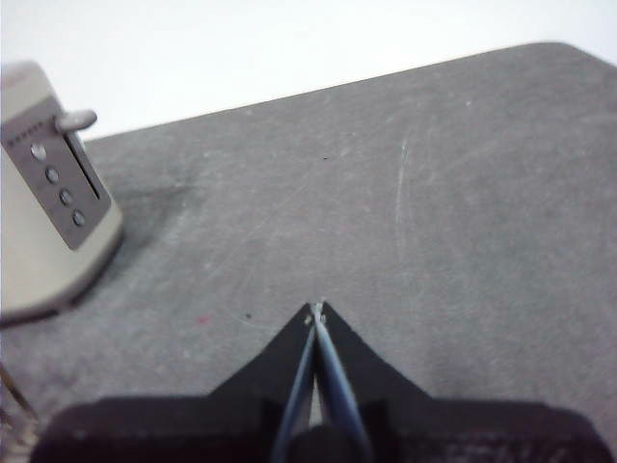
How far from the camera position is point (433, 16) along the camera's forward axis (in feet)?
2.21

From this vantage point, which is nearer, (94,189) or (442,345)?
(442,345)

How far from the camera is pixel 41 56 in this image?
28.25 inches

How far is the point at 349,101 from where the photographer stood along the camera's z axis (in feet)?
2.17

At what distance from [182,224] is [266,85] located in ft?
1.23

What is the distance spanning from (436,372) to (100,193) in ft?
1.09

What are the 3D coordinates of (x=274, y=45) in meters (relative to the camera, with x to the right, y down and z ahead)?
(-0.067, -0.297, 0.702)

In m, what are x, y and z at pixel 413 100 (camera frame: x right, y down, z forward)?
(0.133, -0.178, 0.600)

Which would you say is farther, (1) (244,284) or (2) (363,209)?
(2) (363,209)

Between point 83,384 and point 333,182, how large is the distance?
28.3cm

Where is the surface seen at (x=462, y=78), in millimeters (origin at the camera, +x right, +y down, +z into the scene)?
(211, -219, 632)

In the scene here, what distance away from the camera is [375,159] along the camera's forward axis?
476 millimetres

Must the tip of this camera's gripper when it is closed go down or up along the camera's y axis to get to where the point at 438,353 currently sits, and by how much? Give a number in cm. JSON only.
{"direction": "down", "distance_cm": 4.2}

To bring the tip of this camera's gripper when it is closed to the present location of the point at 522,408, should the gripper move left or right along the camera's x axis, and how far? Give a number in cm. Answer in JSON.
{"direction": "right", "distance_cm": 2.6}

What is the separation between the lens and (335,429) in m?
0.09

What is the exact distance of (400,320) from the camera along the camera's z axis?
0.915ft

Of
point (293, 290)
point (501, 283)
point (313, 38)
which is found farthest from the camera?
point (313, 38)

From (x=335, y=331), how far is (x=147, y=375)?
0.747 ft

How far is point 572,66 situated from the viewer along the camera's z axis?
0.58 meters

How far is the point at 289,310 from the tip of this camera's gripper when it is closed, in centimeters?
19.0

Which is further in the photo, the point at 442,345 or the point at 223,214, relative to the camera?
the point at 223,214

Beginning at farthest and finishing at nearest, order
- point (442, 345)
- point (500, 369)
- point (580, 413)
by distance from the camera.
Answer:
1. point (442, 345)
2. point (500, 369)
3. point (580, 413)

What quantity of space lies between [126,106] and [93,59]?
0.285 feet

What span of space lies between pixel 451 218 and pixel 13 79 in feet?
1.17

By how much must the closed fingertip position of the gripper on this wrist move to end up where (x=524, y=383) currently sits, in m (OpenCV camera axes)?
(0.107, 0.050, 0.103)

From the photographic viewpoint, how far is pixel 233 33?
0.69 m

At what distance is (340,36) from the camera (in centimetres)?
69.3
